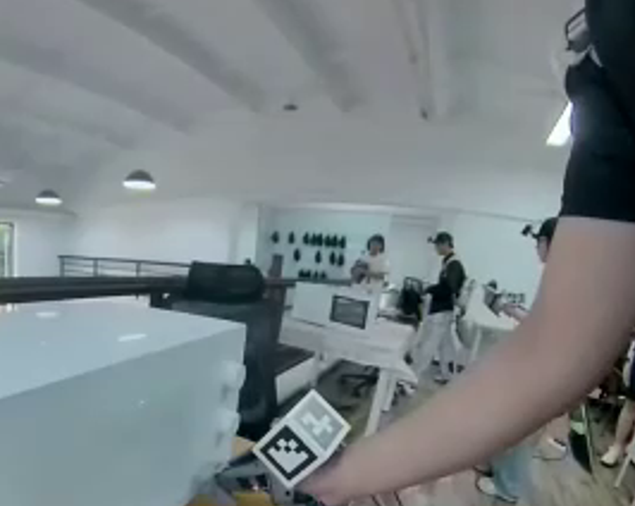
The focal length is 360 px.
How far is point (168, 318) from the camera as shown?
1.639ft

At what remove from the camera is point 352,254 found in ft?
18.889

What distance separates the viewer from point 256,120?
585.9cm

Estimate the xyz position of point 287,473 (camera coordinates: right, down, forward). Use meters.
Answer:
(-0.020, 0.241, 0.355)

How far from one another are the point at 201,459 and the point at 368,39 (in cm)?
444.2

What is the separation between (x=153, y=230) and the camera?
5.919 metres

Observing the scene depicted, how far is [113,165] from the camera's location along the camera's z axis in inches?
237.20

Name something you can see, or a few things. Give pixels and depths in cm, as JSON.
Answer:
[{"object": "microwave", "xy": [56, 421], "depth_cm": 18.4}]

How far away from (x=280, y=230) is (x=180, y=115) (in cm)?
253.7

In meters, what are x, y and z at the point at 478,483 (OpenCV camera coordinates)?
(1.100, 1.336, 2.023)

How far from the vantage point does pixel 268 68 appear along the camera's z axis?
4.738 meters

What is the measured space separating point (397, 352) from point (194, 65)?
4.096 metres

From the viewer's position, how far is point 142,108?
5118 mm

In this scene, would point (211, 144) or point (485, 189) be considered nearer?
point (485, 189)

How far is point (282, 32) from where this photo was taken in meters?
3.553

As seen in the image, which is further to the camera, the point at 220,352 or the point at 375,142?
the point at 375,142

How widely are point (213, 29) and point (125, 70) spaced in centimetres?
146.0

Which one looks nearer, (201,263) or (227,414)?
(227,414)
